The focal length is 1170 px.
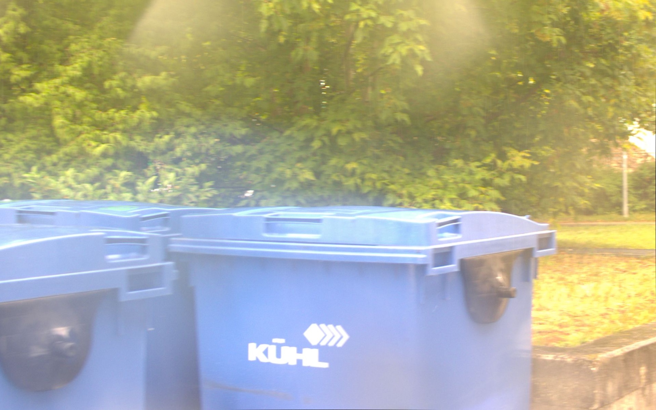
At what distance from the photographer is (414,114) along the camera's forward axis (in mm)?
9939

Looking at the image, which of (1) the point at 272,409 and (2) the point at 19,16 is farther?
(2) the point at 19,16

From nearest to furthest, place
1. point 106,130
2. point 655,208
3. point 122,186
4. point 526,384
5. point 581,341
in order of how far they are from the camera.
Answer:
1. point 526,384
2. point 581,341
3. point 122,186
4. point 106,130
5. point 655,208

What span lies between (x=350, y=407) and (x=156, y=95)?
4650mm

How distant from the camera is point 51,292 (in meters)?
3.12

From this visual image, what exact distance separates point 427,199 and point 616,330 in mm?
2809

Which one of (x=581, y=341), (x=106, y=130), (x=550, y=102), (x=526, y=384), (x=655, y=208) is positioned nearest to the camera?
(x=526, y=384)

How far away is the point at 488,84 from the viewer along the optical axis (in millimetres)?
9452

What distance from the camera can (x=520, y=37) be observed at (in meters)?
9.59

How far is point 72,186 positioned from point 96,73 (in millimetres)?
1040

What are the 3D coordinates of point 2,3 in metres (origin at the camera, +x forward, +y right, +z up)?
(8.47, -2.34, 1.42)

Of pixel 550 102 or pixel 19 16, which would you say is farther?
pixel 550 102

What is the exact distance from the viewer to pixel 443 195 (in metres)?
8.51

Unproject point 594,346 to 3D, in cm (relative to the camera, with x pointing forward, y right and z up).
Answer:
(527, 121, -65)

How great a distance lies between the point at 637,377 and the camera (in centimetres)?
489

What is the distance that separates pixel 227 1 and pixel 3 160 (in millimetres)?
2058

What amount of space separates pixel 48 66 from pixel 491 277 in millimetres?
6660

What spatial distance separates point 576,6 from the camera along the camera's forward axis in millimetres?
9634

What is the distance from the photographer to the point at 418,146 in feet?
32.7

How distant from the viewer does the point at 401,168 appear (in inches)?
355

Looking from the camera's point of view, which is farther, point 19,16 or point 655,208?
point 655,208

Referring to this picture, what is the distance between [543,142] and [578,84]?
69cm

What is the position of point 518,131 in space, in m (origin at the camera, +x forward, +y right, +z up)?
(10.27, 1.69, 0.61)
